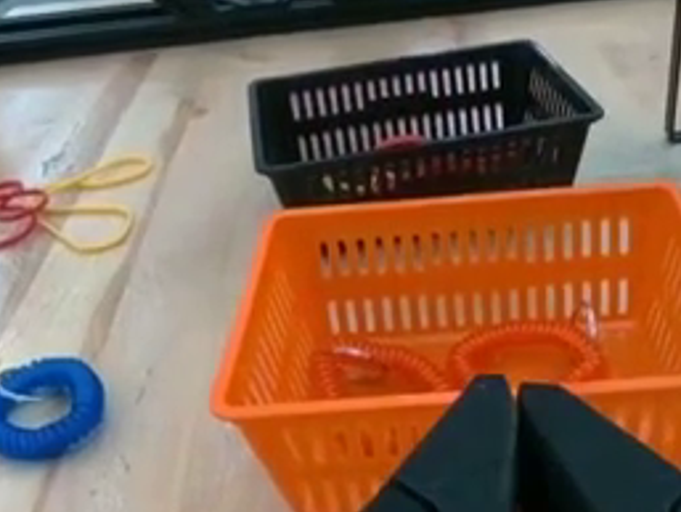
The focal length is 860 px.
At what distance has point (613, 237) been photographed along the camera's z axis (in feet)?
1.02

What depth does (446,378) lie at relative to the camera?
30.9 cm

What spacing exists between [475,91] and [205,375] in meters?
0.22

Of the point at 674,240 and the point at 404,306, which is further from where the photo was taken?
the point at 404,306

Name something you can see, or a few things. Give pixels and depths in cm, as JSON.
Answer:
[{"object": "orange tray", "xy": [475, 322], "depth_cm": 33.2}]

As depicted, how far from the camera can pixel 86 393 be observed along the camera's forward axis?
0.32 metres

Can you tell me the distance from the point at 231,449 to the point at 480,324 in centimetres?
10.5

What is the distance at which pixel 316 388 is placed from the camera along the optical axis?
12.04 inches

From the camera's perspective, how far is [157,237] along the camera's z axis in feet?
1.45

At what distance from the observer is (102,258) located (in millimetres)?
431

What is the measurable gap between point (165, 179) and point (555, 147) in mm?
230

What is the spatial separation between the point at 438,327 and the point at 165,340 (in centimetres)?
11.5

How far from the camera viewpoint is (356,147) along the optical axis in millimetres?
468

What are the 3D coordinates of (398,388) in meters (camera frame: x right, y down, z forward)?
(0.021, 0.048, 0.306)

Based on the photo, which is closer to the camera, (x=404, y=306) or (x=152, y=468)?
(x=152, y=468)

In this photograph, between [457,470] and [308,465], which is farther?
[308,465]

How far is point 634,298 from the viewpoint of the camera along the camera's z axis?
31.7cm

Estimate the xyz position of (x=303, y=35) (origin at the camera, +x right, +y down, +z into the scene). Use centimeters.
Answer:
(-2.8, -17.8, 69.7)
